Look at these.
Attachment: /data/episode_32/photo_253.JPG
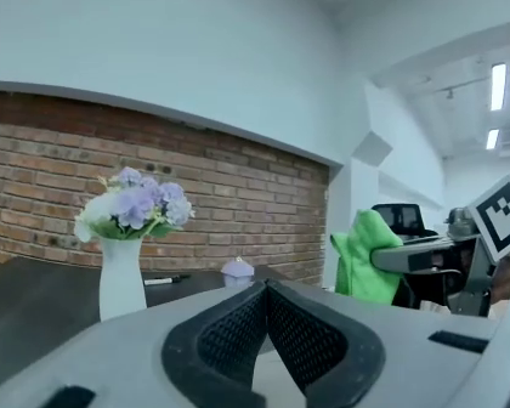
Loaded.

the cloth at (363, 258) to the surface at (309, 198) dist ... 98.4 centimeters
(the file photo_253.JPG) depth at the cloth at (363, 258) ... 22.2 centimeters
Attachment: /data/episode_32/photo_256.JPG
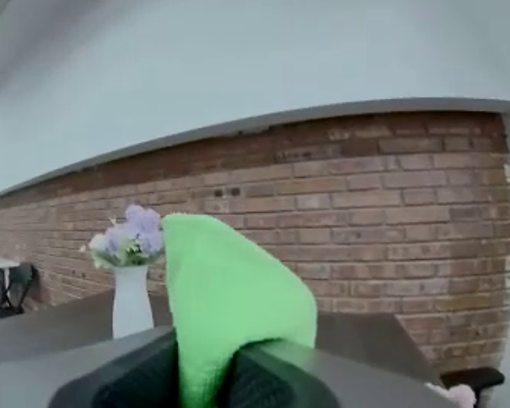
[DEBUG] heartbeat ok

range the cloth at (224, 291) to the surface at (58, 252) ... 170.2 centimeters
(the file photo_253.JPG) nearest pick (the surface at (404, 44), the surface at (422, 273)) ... the surface at (422, 273)
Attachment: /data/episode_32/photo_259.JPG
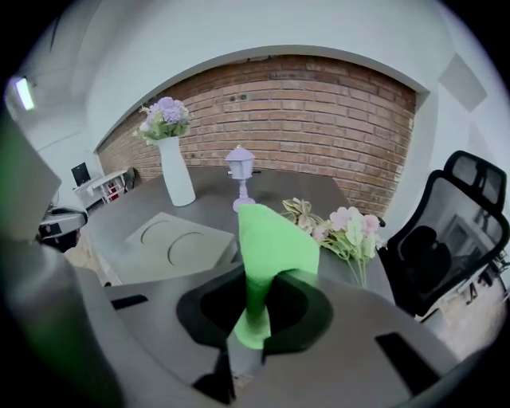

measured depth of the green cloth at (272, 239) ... 9.7 centimeters
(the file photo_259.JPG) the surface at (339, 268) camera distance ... 19.8 centimeters
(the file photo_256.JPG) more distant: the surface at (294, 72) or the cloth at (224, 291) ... the surface at (294, 72)
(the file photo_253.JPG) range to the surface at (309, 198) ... 117.7 centimeters
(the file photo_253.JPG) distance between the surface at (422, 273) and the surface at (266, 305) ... 18.8 centimeters
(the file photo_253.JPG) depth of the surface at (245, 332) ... 8.6 centimeters
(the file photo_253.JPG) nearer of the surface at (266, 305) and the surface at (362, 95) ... the surface at (266, 305)
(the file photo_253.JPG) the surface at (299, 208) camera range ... 113.4 centimeters
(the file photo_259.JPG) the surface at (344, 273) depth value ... 18.8 centimeters
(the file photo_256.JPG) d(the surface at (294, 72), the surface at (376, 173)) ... 42.7 centimeters
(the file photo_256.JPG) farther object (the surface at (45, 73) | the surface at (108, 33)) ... the surface at (45, 73)
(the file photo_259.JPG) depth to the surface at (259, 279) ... 8.1 centimeters
